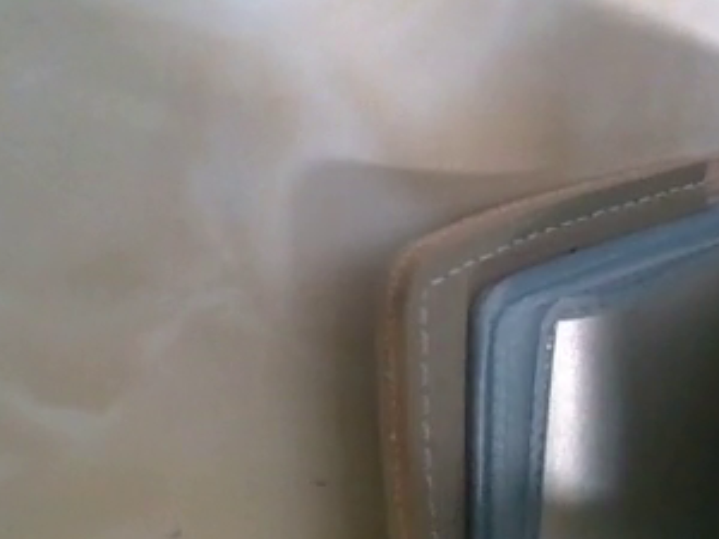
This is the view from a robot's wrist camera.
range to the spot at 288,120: 8cm.
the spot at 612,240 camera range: 11cm.
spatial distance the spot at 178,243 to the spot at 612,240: 5cm.
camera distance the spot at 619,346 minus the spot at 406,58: 2cm.
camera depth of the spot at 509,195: 10cm.
